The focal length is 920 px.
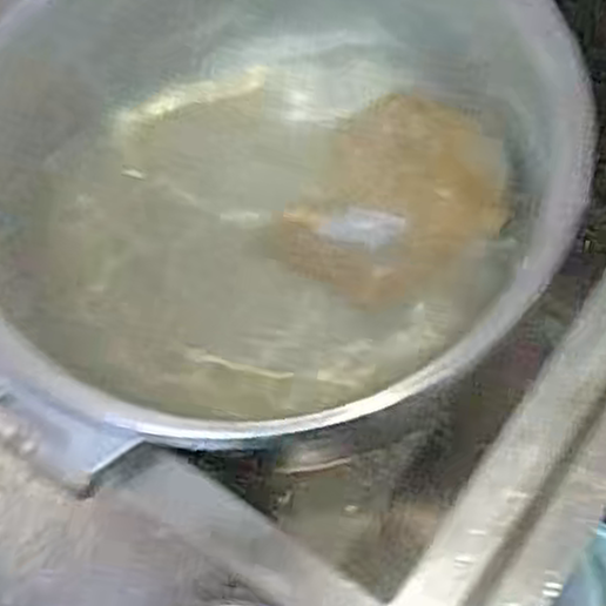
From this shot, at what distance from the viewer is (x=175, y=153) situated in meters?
0.800

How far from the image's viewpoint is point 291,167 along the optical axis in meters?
0.814

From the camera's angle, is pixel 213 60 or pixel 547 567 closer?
pixel 547 567

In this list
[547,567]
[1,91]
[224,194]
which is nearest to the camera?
[547,567]

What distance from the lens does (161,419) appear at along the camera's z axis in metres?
0.622

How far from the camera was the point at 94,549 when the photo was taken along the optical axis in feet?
2.766

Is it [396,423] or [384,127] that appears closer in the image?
[384,127]

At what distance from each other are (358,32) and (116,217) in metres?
0.249

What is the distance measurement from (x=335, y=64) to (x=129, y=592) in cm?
49.9

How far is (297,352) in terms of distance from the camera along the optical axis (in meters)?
0.765

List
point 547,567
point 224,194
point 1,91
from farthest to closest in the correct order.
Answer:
point 224,194 > point 1,91 > point 547,567

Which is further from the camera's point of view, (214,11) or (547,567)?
(214,11)

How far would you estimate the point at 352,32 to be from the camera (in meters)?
0.770

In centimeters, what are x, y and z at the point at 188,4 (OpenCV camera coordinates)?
(-8.8, -23.4, 76.0)

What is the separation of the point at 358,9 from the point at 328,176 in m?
0.137

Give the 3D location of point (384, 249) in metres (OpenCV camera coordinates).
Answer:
(0.068, -0.044, 0.764)

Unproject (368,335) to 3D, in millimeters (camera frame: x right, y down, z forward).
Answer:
(55, 27, 770)

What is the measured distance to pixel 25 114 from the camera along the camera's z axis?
29.32 inches

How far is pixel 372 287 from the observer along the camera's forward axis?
76.7cm

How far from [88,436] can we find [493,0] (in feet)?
1.457

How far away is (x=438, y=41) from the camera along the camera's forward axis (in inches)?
29.53

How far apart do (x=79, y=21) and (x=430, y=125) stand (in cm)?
28.3

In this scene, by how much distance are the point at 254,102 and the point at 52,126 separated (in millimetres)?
162
